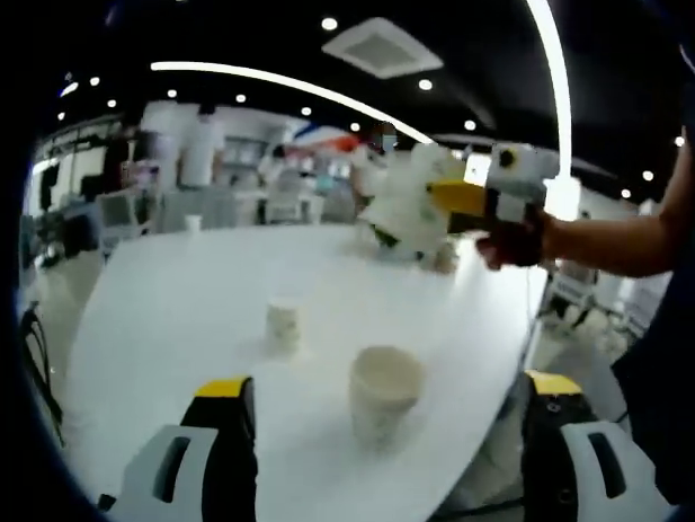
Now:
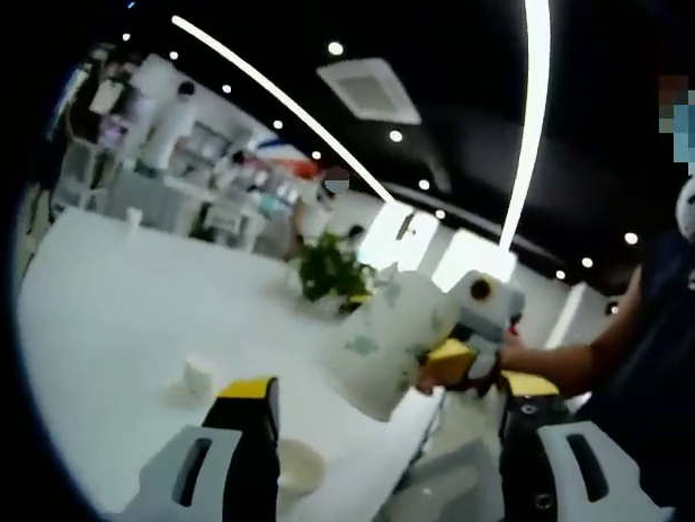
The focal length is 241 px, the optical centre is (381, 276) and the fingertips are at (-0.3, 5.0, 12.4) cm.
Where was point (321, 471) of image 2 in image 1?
[420, 375]
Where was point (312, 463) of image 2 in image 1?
[409, 365]
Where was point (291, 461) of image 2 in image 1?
[385, 368]
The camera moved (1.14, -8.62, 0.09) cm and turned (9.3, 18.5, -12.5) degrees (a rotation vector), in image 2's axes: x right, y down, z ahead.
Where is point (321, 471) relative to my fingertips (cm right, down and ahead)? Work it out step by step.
Same point in image 1: (420, 375)
Lens distortion: too large to triangulate
Depth by eye: about 19.3 cm
Right of the camera: about -6.6 cm
Down from the camera: about 21.4 cm
Offset = (right, down, depth) - fingertips = (-6.6, 21.4, 19.3) - (-0.3, 5.0, 12.4) = (-6.3, 16.4, 6.9) cm
Would closing now pinch that exact spot? no
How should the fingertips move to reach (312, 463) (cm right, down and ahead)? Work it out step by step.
Same point in image 1: (409, 365)
Lens distortion: too large to triangulate
Depth by eye: about 20.1 cm
Right of the camera: about -7.8 cm
Down from the camera: about 21.0 cm
Offset = (right, down, depth) - fingertips = (-7.8, 21.0, 20.1) - (-0.3, 5.0, 12.4) = (-7.5, 16.0, 7.7) cm
Would closing now pinch that exact spot? no
